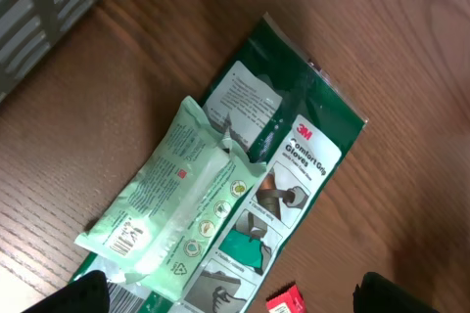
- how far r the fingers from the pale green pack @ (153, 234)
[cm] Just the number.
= 13.3
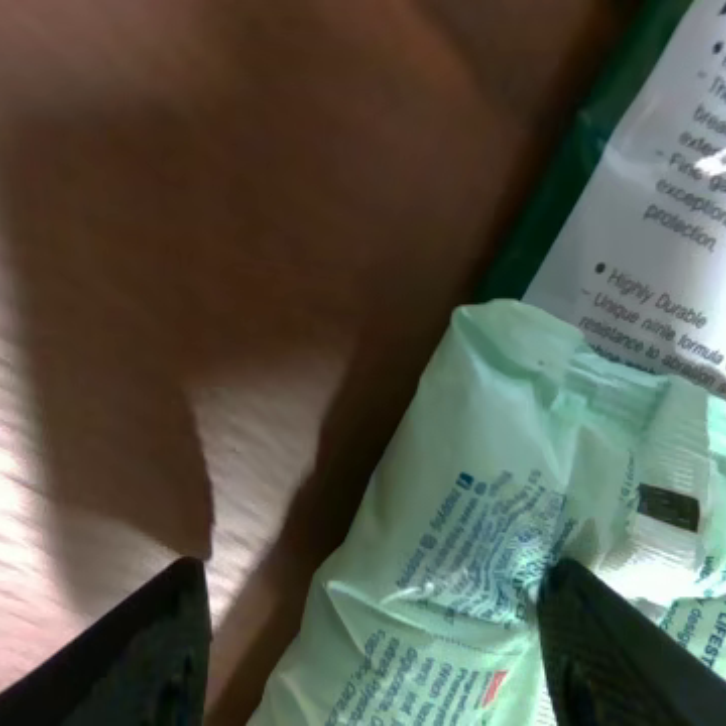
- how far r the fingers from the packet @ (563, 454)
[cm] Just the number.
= 3.5
